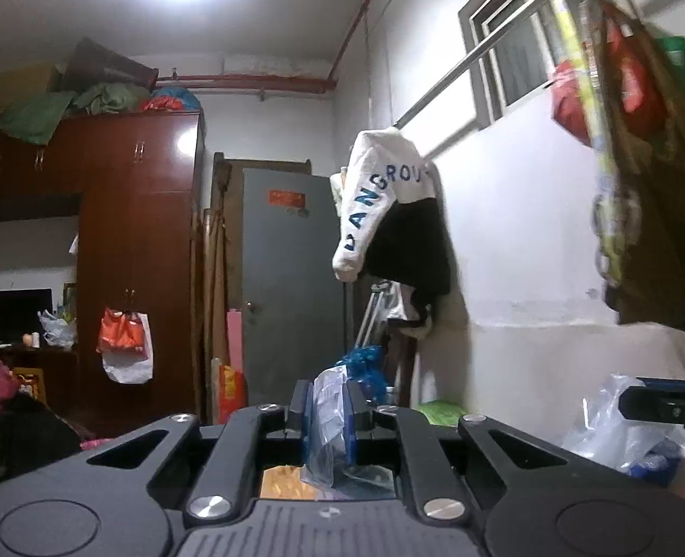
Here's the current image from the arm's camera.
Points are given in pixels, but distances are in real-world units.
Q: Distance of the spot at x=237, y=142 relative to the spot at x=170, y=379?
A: About 1.88 meters.
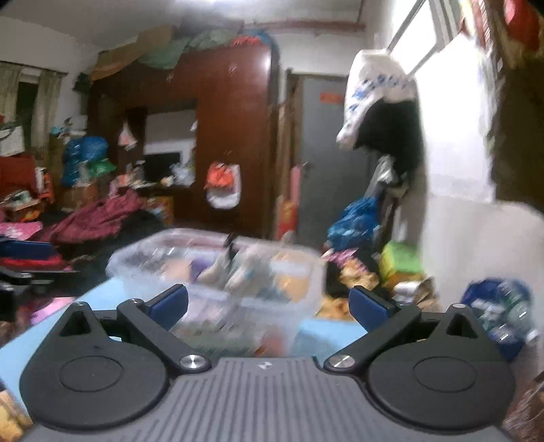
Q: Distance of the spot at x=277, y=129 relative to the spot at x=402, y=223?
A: About 1.76 meters.
